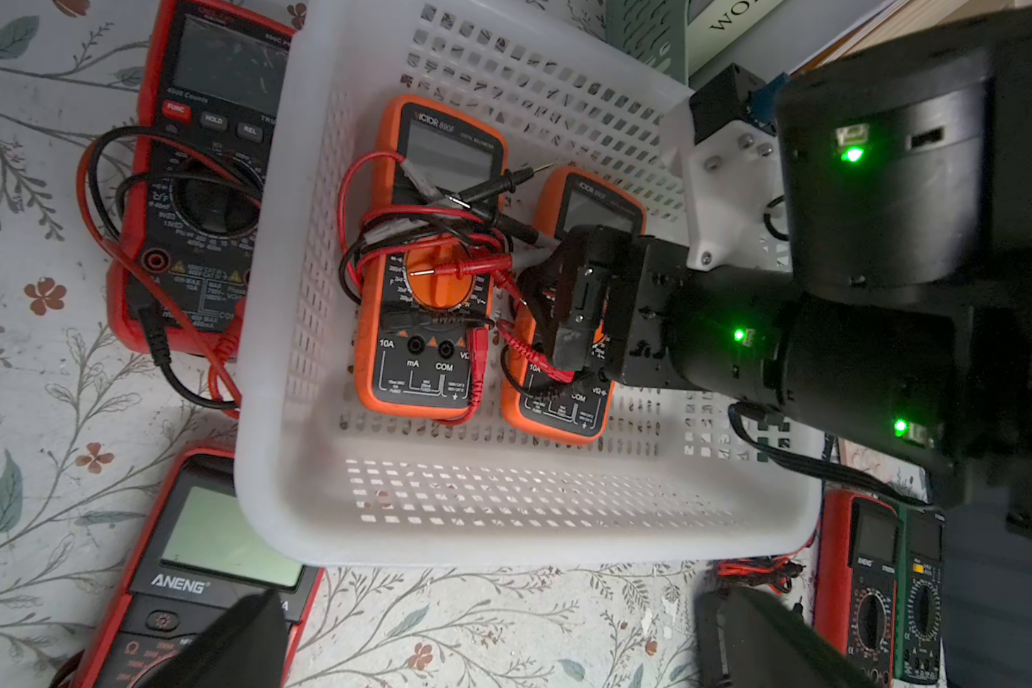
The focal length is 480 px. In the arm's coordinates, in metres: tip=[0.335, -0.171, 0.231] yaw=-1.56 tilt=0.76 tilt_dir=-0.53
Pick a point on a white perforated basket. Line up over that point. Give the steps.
White perforated basket: pixel (356, 484)
Spot straight below the gripper: (376, 521)
Gap right in the image ≈ -0.002 m
Gap up in the image ≈ 0.010 m
Image right, in the arm's axes = (cos(yaw), sin(yaw)) = (cos(-1.56), sin(-1.56)) = (0.011, -1.000)
Image up, in the arm's axes = (-sin(yaw), cos(yaw)) = (1.000, 0.011)
Move = gap right × image right + gap up × image up = -0.002 × (0.011, -1.000) + 0.010 × (1.000, 0.011) = (0.010, 0.002) m
New position = tip + move = (0.335, -0.171) + (0.010, 0.002) = (0.345, -0.169) m
Length of the move = √(0.010² + 0.002²) = 0.010 m
Lined up before moving (within 0.02 m)? 0.010 < 0.02, so yes
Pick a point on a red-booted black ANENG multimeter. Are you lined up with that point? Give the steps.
Red-booted black ANENG multimeter: pixel (201, 561)
Spot straight below the gripper: (376, 521)
Gap right in the image ≈ -0.067 m
Gap up in the image ≈ -0.023 m
Image right, in the arm's axes = (cos(yaw), sin(yaw)) = (cos(-1.56), sin(-1.56)) = (0.011, -1.000)
Image up, in the arm's axes = (-sin(yaw), cos(yaw)) = (1.000, 0.011)
Move = gap right × image right + gap up × image up = -0.067 × (0.011, -1.000) + (-0.023) × (1.000, 0.011) = (-0.024, 0.067) m
New position = tip + move = (0.335, -0.171) + (-0.024, 0.067) = (0.311, -0.104) m
Length of the move = √((-0.024)² + 0.067²) = 0.071 m
Lined up (within 0.02 m)? 0.071 ≥ 0.02, so no
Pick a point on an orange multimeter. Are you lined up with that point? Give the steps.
Orange multimeter: pixel (563, 416)
Spot straight below the gripper: (376, 521)
Gap right in the image ≈ 0.130 m
Gap up in the image ≈ 0.044 m
Image right, in the arm's axes = (cos(yaw), sin(yaw)) = (cos(-1.56), sin(-1.56)) = (0.011, -1.000)
Image up, in the arm's axes = (-sin(yaw), cos(yaw)) = (1.000, 0.011)
Move = gap right × image right + gap up × image up = 0.130 × (0.011, -1.000) + 0.044 × (1.000, 0.011) = (0.045, -0.130) m
New position = tip + move = (0.335, -0.171) + (0.045, -0.130) = (0.380, -0.301) m
Length of the move = √(0.045² + (-0.130)²) = 0.138 m
Lined up (within 0.02 m)? 0.138 ≥ 0.02, so no
